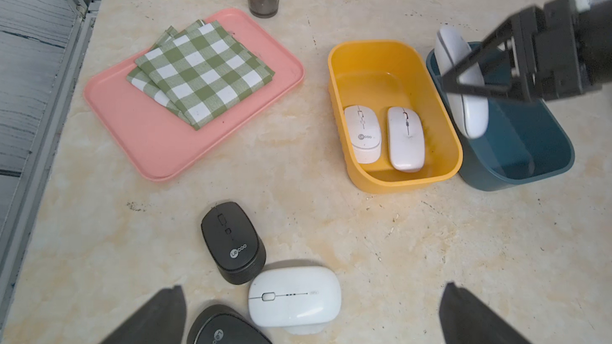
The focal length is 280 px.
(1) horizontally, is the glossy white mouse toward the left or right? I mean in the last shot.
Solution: right
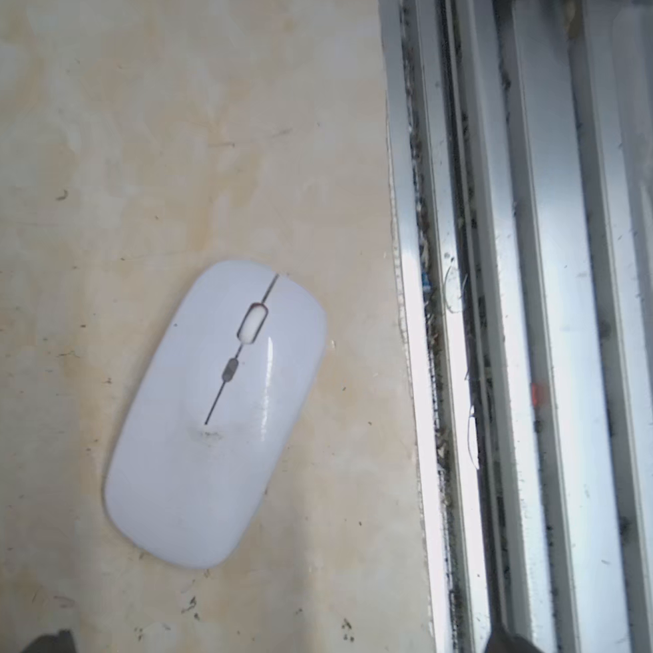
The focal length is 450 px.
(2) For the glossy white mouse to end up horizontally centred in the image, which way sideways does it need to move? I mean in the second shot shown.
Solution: right
